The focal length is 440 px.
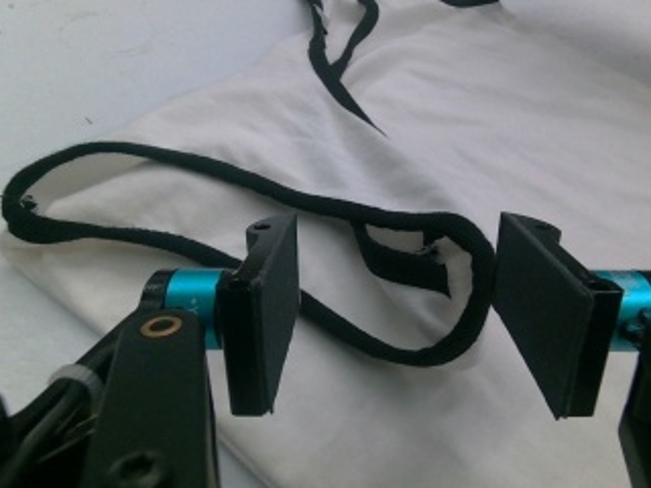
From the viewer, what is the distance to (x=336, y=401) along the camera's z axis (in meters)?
0.127

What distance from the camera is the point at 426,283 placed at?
0.140 metres

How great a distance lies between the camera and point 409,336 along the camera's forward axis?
0.133 meters

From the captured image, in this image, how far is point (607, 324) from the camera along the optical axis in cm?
7.1

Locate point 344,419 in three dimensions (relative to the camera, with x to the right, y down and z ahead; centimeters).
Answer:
(0.6, 4.9, 12.4)

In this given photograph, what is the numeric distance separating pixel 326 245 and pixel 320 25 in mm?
188

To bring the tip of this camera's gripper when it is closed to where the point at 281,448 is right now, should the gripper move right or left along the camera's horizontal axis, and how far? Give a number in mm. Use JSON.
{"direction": "left", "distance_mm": 30}

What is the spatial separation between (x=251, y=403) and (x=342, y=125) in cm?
15.5

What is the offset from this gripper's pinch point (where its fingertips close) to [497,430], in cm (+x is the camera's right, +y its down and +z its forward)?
(3.2, 5.2, 1.5)

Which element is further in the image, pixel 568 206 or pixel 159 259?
pixel 568 206

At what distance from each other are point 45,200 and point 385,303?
0.122m

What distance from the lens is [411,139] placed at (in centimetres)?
21.4

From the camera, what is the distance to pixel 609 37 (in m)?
0.345

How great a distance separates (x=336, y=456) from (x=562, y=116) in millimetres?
225

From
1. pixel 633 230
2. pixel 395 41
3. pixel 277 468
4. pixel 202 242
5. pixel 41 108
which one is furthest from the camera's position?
pixel 395 41

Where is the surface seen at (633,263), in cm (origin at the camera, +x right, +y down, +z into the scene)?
(12.8, 0.8, 17.3)

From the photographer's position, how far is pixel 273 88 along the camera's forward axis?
0.731ft

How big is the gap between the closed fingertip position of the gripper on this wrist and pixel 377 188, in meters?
0.075

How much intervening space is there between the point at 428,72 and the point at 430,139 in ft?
0.236

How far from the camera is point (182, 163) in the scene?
178 millimetres

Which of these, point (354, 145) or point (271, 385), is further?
point (354, 145)

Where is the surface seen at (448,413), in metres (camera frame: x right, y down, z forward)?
(0.036, 0.050, 0.127)

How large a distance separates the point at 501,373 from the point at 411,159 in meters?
0.097

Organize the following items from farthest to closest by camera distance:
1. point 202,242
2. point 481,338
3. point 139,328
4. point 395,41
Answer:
point 395,41 > point 202,242 > point 481,338 > point 139,328

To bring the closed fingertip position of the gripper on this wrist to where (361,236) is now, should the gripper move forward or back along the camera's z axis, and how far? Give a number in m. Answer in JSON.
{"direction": "forward", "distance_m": 0.052}

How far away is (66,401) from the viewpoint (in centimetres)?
6.4

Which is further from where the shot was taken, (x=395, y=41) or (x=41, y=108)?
(x=395, y=41)
